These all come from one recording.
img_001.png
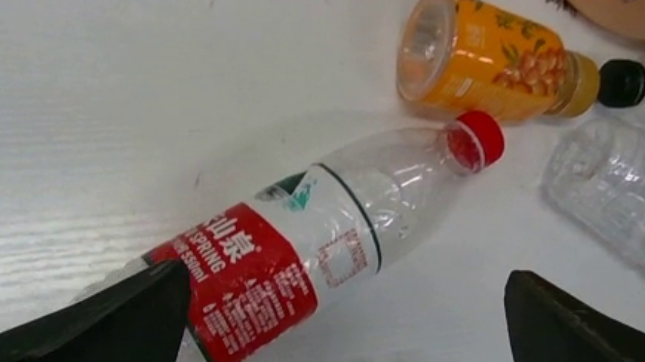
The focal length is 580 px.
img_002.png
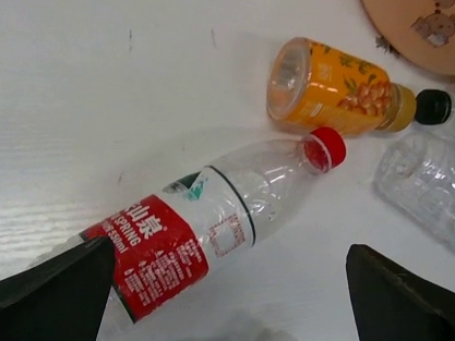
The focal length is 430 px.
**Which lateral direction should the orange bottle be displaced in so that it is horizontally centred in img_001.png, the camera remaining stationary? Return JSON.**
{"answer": "left"}

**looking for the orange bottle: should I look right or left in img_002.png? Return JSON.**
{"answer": "right"}

